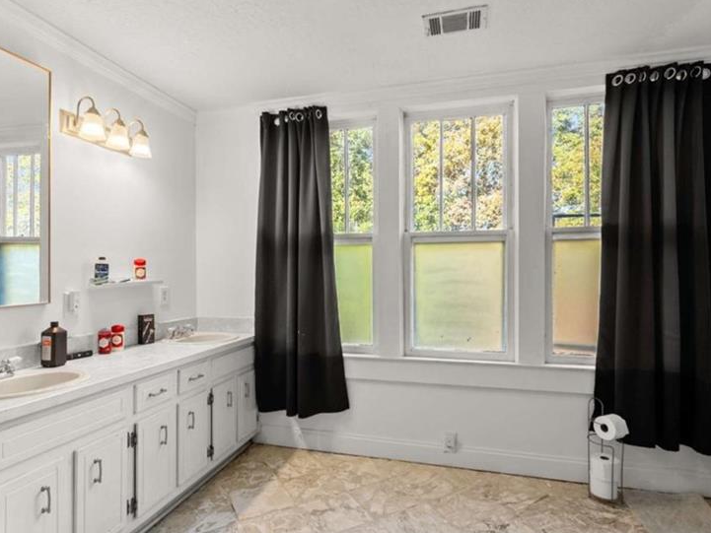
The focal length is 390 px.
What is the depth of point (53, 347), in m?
1.87
